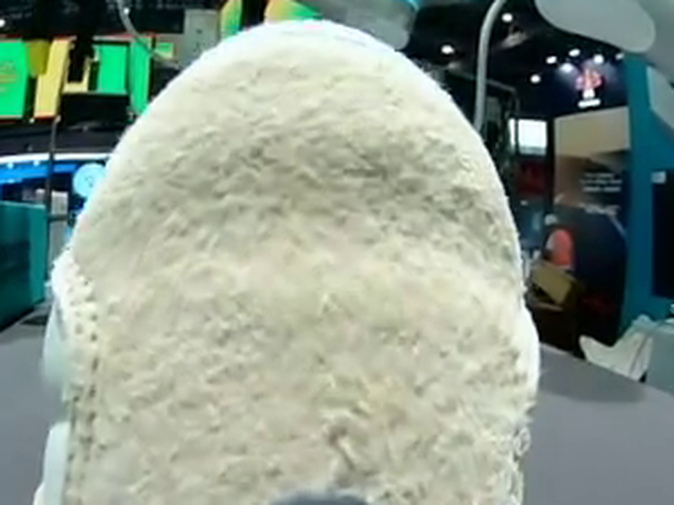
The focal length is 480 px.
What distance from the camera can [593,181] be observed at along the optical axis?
4.01 metres

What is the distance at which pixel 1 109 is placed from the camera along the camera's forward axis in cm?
443.8

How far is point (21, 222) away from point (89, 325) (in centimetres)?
58.2

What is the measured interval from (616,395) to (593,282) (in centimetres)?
398.8

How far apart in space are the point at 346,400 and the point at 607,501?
19.2cm

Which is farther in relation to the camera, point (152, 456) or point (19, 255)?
point (19, 255)

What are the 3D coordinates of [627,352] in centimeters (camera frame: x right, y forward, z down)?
(137.1, 190.1, 38.6)

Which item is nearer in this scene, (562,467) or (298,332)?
(298,332)

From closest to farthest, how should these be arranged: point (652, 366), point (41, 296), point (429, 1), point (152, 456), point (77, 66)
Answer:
point (152, 456)
point (77, 66)
point (41, 296)
point (429, 1)
point (652, 366)

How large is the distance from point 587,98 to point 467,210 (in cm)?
501.1

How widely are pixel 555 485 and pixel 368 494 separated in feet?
0.61

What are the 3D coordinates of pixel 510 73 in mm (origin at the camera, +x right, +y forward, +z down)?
(2030, 5093, -2178)

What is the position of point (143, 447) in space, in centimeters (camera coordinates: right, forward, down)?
(-2.0, 4.4, 2.0)

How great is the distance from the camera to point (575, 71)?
4210 mm

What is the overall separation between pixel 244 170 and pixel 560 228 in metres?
4.77

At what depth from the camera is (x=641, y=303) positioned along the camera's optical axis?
6.769ft

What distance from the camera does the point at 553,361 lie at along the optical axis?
1.448ft

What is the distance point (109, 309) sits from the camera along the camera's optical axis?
49 millimetres

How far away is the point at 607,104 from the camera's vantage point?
388.8 cm

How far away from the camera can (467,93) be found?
2.72m

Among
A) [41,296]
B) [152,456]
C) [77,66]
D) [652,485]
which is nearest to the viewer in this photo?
[152,456]

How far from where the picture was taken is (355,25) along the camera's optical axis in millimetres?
713

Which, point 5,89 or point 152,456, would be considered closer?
point 152,456
